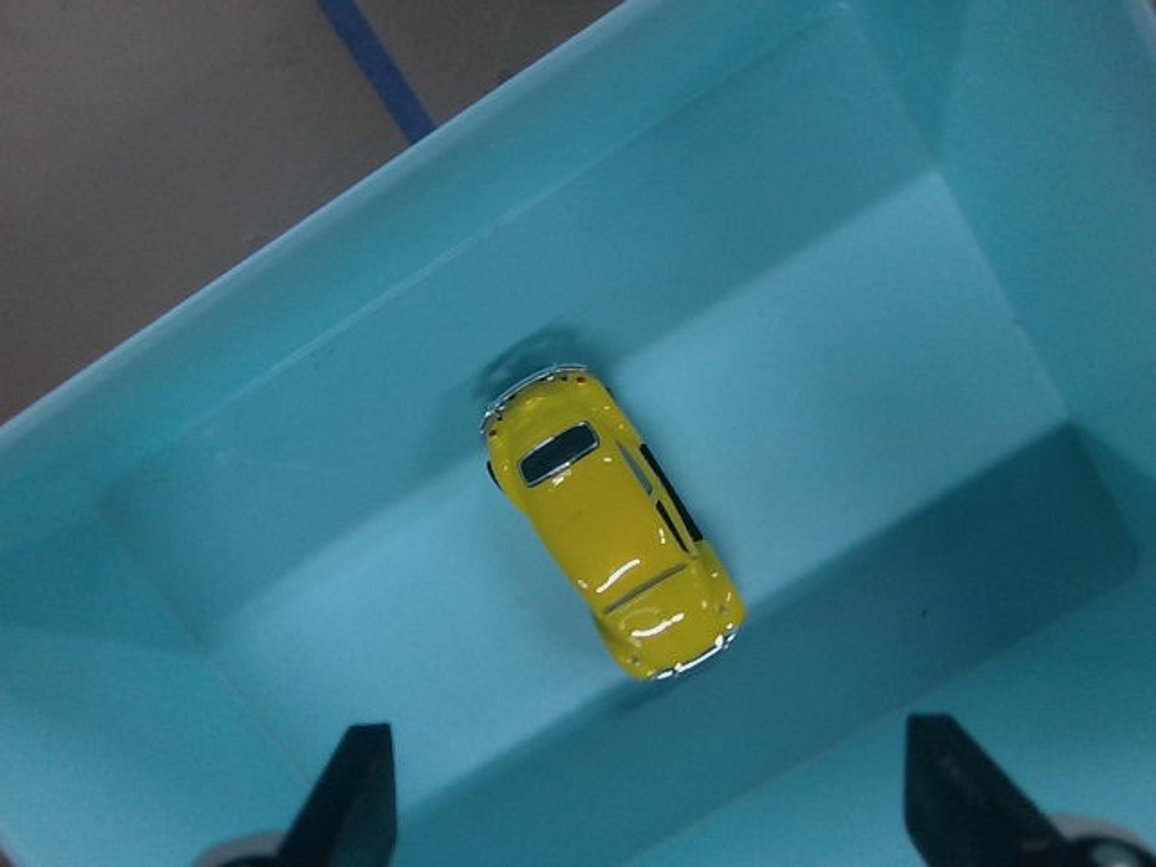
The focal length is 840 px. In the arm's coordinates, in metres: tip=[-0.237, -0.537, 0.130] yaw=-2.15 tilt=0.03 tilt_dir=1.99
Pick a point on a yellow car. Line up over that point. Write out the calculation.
Yellow car: at (571, 461)
Spot straight below the gripper: (628, 589)
Gap right in the image ≈ -0.016 m
Gap up in the image ≈ 0.040 m
Image right, in the arm's axes = (cos(yaw), sin(yaw)) = (cos(-2.15), sin(-2.15)) = (-0.547, -0.837)
Image up, in the arm's axes = (-sin(yaw), cos(yaw)) = (0.837, -0.547)
Move = gap right * image right + gap up * image up = -0.016 * (-0.547, -0.837) + 0.040 * (0.837, -0.547) = (0.042, -0.008) m
New position = tip + move = (-0.237, -0.537) + (0.042, -0.008) = (-0.195, -0.545) m
Length of the move = sqrt(0.042^2 + (-0.008)^2) = 0.043 m
Already lined up (within 0.02 m)? 0.043 >= 0.02, so no
